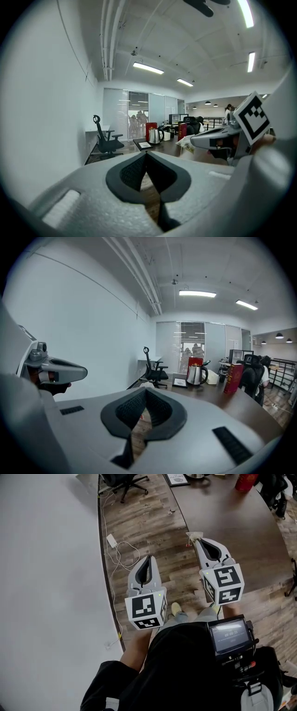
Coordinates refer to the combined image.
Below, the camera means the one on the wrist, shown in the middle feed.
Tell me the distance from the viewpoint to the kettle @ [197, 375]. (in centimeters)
61.3 cm
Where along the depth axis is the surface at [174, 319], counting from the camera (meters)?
2.827 m
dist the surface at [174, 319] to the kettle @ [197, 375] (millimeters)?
2917 mm
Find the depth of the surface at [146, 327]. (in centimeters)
270.0 cm
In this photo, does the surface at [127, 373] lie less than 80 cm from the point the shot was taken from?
no
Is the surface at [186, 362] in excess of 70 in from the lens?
yes
